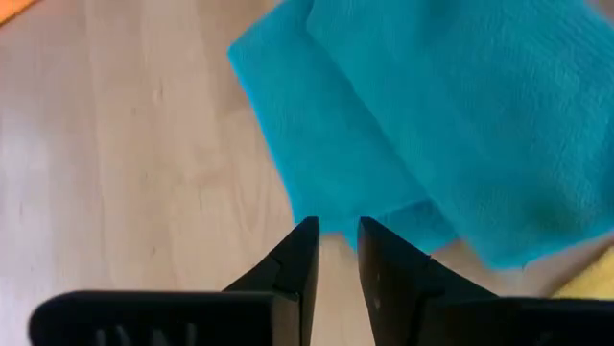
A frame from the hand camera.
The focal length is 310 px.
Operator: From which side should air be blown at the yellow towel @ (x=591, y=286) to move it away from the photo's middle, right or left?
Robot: left
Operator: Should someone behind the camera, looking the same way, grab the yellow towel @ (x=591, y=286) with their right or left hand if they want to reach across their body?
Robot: left
